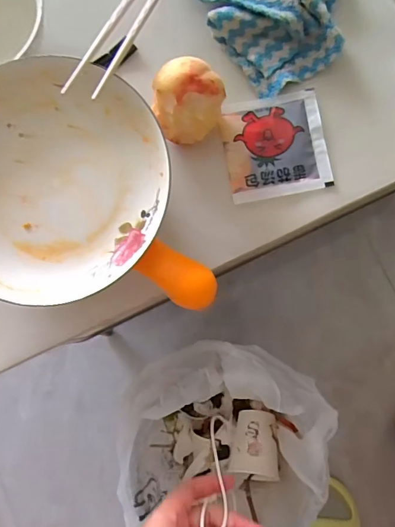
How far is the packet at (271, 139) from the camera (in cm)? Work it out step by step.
Opposite edges: (225, 157), (324, 137)
True size ≈ 8.8 cm
Size in pixels = √((324 - 225)² + (157 - 137)²) = 101 px
Focal length ≈ 440 px
Distance = focal length × true size / size in pixels = 440 × 8.8 / 101 = 38.3 cm
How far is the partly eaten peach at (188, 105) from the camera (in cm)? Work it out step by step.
Opposite edges: (188, 55), (188, 145)
True size ≈ 7.1 cm
Size in pixels = 145 - 55 = 90 px
Distance = focal length × true size / size in pixels = 440 × 7.1 / 90 = 34.7 cm
